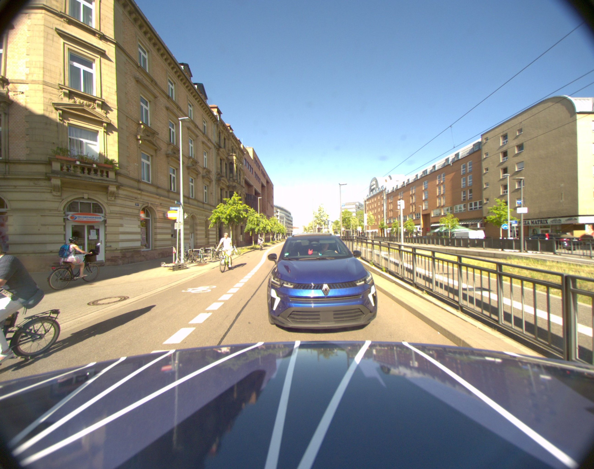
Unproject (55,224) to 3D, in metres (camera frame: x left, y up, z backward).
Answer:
(11.81, 0.59, -10.16)

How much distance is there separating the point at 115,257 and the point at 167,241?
4489mm

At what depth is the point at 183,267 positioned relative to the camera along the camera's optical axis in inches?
410

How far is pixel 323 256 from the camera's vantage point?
5.05m

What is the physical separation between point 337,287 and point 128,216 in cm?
1456

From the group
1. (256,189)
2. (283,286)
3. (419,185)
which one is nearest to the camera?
(283,286)

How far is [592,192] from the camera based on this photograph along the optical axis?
25.2 m

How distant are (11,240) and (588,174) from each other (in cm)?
5150

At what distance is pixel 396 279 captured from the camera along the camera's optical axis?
19.4 feet

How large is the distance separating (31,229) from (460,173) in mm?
59865

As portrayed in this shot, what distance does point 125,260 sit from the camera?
1219 cm

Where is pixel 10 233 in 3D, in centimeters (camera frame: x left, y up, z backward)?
(1343, 18, -974)

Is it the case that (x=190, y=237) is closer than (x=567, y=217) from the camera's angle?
Yes

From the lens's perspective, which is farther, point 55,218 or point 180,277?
point 55,218

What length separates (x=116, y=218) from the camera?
38.8 feet

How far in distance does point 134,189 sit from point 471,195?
2226 inches

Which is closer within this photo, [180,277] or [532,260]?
[180,277]

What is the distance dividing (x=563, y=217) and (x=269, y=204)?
60986 millimetres

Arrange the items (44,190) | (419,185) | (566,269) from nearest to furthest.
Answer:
1. (566,269)
2. (44,190)
3. (419,185)

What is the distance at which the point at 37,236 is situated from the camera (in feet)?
32.4

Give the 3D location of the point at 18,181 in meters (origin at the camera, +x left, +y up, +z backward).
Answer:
(12.98, 2.57, -9.69)

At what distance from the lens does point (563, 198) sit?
2655cm

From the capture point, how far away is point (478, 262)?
11453 millimetres
